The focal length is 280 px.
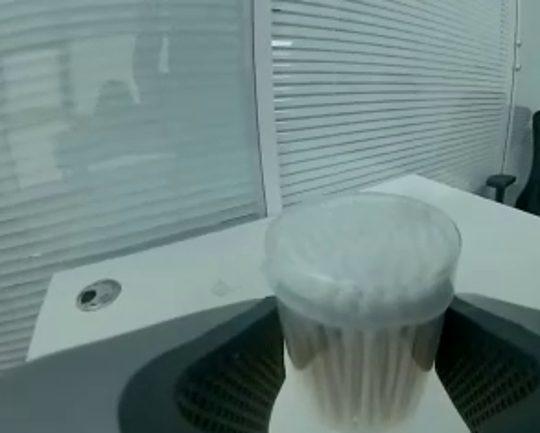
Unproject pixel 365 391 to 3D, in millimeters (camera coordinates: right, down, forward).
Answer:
(24, 51, 72)

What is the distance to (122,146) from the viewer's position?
1.419 feet

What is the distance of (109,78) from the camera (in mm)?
385

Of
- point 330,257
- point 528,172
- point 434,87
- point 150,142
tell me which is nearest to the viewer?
point 330,257

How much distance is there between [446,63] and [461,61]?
0.277 feet

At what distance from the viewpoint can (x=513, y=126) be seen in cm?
85.2

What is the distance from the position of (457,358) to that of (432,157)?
2.595ft

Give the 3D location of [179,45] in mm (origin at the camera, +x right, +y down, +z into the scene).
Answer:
(-156, -259, 398)

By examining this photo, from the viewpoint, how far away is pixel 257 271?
0.411m

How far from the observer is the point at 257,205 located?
0.557 m

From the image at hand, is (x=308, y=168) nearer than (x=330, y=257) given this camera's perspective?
No

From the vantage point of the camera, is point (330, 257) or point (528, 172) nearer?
point (330, 257)

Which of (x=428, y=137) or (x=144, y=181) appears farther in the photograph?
(x=428, y=137)

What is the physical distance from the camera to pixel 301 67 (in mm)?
474

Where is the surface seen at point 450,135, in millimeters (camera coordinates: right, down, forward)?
(549, -242, 708)

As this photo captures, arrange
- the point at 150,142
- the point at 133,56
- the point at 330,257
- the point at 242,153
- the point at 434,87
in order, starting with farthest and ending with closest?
the point at 434,87 > the point at 242,153 > the point at 150,142 > the point at 133,56 > the point at 330,257

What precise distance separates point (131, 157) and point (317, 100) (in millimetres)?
349

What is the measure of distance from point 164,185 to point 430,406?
0.470m

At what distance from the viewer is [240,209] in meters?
0.551

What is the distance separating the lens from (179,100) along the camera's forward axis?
0.436 meters

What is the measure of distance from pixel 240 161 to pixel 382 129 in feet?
1.130

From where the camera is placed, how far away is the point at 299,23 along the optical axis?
17.22 inches

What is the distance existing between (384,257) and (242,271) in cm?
36.6
